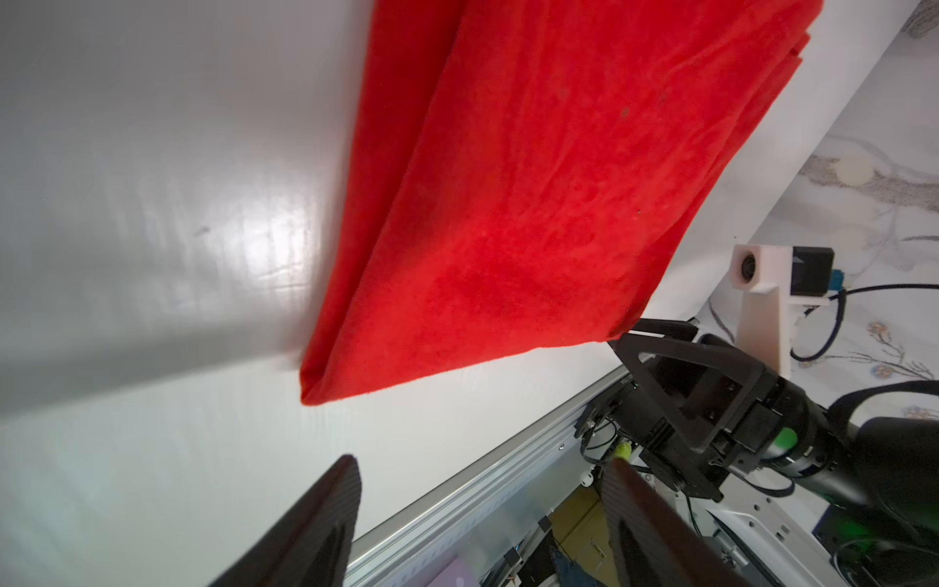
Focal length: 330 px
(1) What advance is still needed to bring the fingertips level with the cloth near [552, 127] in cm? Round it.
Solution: 6 centimetres.
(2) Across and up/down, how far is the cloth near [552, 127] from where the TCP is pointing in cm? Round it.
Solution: Right by 3 centimetres / up by 8 centimetres.
